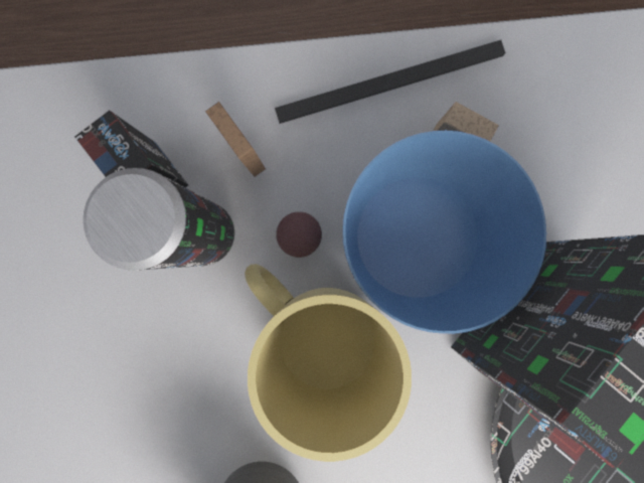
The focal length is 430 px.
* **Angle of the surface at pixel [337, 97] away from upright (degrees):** 89 deg
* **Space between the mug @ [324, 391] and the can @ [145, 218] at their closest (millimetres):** 27 mm
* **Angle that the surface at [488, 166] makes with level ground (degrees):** 84 deg
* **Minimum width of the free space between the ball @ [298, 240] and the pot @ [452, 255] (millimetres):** 20 mm
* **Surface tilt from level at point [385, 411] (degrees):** 90 deg
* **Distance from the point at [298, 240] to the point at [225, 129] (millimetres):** 93 mm
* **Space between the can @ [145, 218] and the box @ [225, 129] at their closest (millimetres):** 36 mm
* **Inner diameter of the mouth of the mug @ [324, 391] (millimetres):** 82 mm
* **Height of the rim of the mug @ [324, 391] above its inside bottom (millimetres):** 104 mm
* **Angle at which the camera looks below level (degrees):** 88 deg
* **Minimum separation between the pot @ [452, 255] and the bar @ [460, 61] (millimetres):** 68 mm
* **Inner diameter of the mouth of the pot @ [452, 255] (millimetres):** 126 mm
